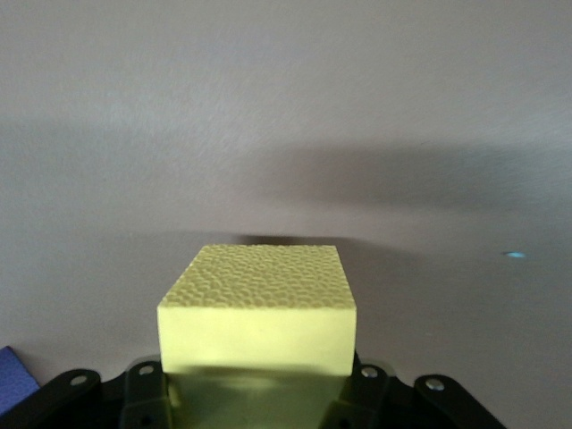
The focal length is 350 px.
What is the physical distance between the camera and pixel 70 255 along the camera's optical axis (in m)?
0.201

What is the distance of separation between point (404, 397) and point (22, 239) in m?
0.218

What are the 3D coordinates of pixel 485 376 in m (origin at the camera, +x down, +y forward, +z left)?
(0.089, 0.193, -0.111)

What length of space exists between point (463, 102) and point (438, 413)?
0.139m

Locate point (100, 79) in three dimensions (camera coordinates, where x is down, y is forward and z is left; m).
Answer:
(-0.073, 0.180, 0.099)

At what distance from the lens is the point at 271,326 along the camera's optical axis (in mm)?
105

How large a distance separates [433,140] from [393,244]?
0.056 meters

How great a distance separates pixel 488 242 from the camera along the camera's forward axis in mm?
179

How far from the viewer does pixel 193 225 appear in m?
0.191

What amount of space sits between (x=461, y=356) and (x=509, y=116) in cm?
12.9

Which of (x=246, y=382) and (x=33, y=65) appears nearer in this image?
(x=246, y=382)

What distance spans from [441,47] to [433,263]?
107 mm

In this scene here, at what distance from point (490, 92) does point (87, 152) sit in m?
0.210

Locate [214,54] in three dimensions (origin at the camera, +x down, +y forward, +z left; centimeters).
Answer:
(-8.2, 17.3, 3.7)

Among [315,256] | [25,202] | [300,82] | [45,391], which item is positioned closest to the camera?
[45,391]

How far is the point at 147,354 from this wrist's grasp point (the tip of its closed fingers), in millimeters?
90

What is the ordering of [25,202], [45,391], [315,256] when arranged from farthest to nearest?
[25,202] → [315,256] → [45,391]

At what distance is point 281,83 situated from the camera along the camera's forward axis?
17.3 centimetres

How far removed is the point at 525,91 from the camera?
16.4 cm

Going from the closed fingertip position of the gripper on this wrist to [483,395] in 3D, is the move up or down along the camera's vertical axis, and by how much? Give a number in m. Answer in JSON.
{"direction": "down", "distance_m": 0.038}

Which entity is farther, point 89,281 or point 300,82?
point 89,281

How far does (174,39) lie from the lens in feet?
0.568

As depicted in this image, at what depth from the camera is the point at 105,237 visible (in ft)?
0.645

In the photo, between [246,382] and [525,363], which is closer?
[246,382]

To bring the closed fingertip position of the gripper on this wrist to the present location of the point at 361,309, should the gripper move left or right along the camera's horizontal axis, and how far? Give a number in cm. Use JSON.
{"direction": "right", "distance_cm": 5.1}

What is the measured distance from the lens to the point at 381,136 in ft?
0.568

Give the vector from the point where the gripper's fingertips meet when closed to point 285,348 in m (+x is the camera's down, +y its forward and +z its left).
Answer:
(-0.022, -0.058, -0.009)
